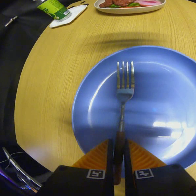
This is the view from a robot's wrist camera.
The distance separating the fork at (123, 98) and point (82, 59) is roughly 12.1 cm.
The distance separating the blue plate at (188, 108) and the table at (53, 75) is roughly 25.4 cm.
The distance separating point (160, 55) and point (182, 42) is roughly 7.8 cm.
The distance separating point (46, 147) and point (41, 108) is roughly 10.1 cm.
